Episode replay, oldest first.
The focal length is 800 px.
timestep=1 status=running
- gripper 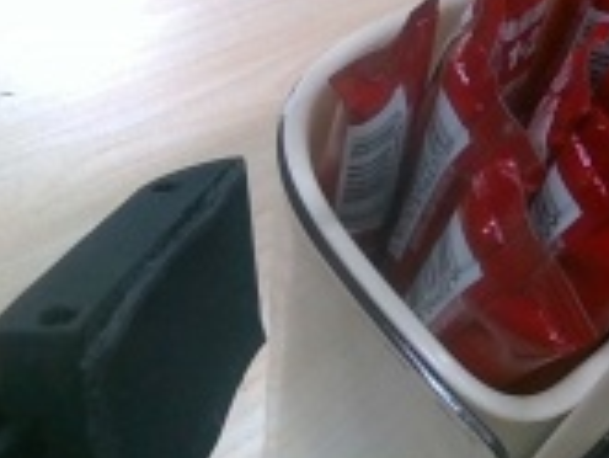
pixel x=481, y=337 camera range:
4.3 in
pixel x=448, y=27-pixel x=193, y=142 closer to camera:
Pixel x=448, y=27
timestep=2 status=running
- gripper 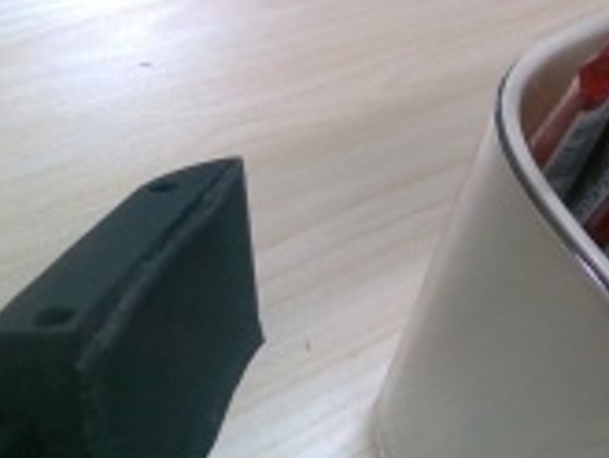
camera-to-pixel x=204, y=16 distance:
14.2 in
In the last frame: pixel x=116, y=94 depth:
12.7 in
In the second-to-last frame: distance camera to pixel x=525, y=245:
3.9 in
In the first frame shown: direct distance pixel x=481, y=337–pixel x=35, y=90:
10.1 in
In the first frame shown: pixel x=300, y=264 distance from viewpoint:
5.2 in
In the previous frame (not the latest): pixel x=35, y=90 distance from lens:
12.7 in
